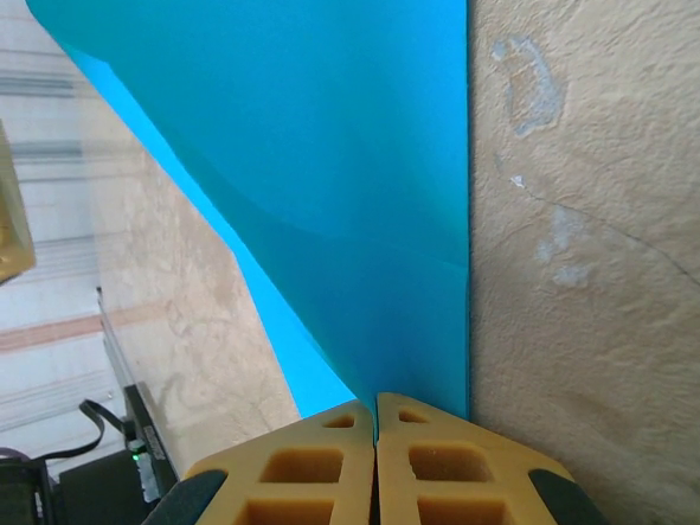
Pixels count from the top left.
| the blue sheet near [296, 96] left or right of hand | left |
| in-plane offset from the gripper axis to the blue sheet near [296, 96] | 0.014 m to the left, 0.060 m up |
